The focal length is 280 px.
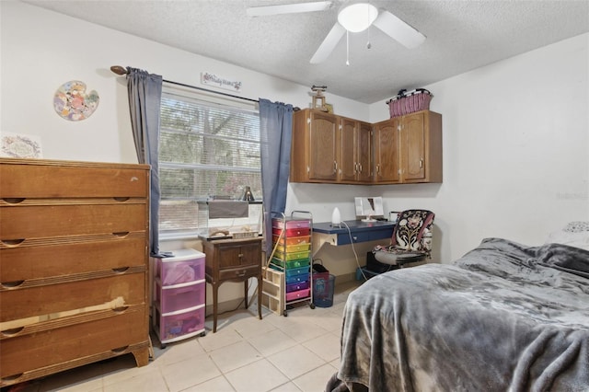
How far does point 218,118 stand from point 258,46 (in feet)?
2.64

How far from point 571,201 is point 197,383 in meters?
3.30

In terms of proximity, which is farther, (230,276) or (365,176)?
(365,176)

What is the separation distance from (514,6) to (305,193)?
8.14ft

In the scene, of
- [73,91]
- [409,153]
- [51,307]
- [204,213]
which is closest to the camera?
[51,307]

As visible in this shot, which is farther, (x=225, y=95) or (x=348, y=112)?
(x=348, y=112)

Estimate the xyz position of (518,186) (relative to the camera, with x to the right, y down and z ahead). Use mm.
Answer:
(2209, -95, 2783)

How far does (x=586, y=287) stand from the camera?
1.45 meters

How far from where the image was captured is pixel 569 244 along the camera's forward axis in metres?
2.02

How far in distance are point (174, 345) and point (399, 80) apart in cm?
357

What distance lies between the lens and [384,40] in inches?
98.1

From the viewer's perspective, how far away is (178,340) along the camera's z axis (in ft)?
7.38

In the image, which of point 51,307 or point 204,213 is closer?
point 51,307

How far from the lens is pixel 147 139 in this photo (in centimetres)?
239

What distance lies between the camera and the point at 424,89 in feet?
11.2

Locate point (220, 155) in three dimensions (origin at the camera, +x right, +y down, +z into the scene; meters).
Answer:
(-0.78, -0.42, 2.96)

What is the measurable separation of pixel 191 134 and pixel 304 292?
1.97 metres

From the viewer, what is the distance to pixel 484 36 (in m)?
2.44

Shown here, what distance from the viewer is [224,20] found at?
7.30 ft

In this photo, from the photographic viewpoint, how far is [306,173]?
3.20 m

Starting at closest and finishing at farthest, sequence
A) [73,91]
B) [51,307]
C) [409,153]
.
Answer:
[51,307], [73,91], [409,153]

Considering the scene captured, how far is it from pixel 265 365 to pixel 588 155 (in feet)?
10.2

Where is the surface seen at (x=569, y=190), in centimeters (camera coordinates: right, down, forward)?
(241, -5, 248)
